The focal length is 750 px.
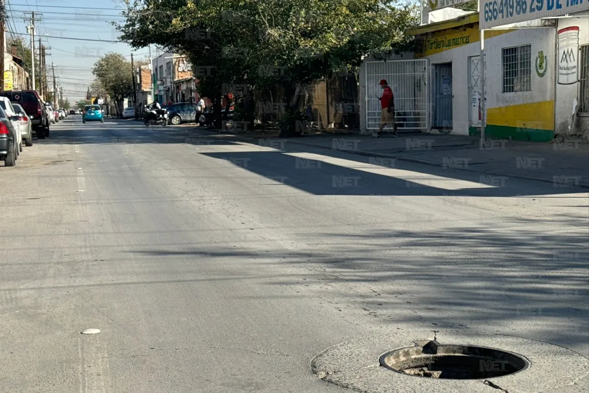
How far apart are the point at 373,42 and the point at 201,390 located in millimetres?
22536

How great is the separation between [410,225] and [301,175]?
19.8ft

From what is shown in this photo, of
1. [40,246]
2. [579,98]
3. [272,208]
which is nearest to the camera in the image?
[40,246]

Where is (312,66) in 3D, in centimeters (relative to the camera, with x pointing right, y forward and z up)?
(64, 2661, 460)

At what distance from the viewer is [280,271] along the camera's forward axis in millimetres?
7129

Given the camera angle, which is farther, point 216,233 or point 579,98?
point 579,98

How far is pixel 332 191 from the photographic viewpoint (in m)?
12.7

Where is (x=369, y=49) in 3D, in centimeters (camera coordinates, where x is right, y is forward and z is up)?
(260, 2608, 508)

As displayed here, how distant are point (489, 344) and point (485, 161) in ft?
41.0

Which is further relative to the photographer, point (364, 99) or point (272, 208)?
point (364, 99)

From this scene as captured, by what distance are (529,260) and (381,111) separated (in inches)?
765

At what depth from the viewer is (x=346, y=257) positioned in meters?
7.68

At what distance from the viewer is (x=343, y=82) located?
3231 centimetres

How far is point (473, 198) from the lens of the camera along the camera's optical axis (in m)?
11.7

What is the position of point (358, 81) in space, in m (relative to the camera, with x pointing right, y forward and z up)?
(2.62, 30.86, 4.71)

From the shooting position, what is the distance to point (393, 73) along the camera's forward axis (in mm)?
27969

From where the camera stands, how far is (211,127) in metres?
40.8

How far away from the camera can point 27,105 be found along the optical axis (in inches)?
1248

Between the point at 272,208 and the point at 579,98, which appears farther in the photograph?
the point at 579,98

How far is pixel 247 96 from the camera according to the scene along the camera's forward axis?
3481 centimetres

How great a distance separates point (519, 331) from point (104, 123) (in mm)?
58936

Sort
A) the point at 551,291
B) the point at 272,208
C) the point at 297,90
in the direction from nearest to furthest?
the point at 551,291, the point at 272,208, the point at 297,90

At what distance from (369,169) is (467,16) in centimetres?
973
